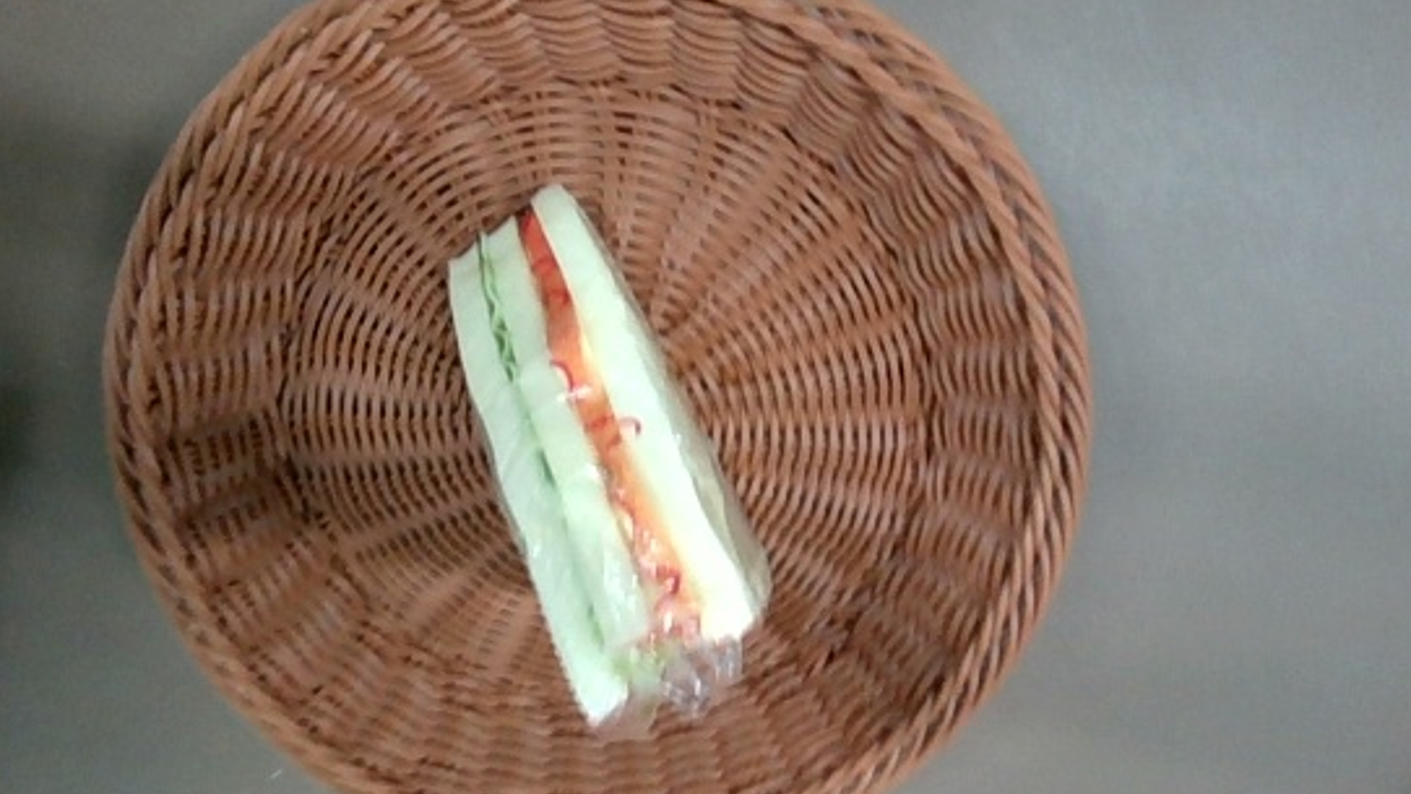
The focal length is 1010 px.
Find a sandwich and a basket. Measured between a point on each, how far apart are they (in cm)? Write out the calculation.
Sandwich: at (602, 464), depth ≈ 25.9 cm
Basket: at (886, 201), depth ≈ 31.3 cm
Offset in the image plane ≈ 11.6 cm
Depth offset = 31.3 - 25.9 = 5.4 cm
Total distance = √(offset in the image plane² + depth offset²) = √(11.6² + 5.4²) = 12.8 cm
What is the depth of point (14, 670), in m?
0.384
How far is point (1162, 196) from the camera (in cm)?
33.3
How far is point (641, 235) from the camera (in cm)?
32.2
